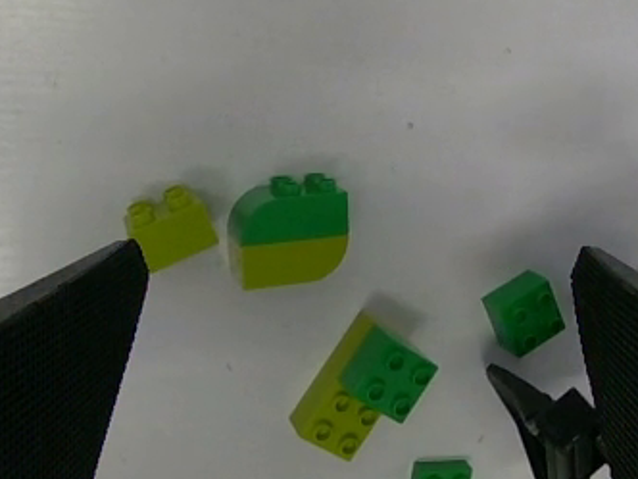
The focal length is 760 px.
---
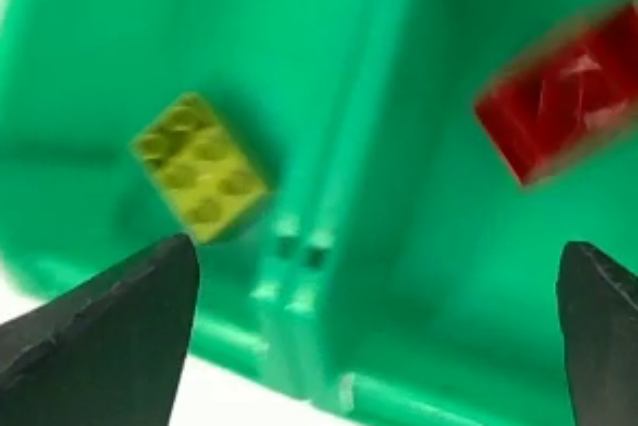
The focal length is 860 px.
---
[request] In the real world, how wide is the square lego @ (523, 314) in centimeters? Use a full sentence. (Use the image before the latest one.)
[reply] To fit around the square lego @ (523, 314), the fingers should spread 3.7 cm.
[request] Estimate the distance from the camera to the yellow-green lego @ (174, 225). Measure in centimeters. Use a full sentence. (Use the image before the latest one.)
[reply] From the lens, the yellow-green lego @ (174, 225) is about 30.2 cm away.
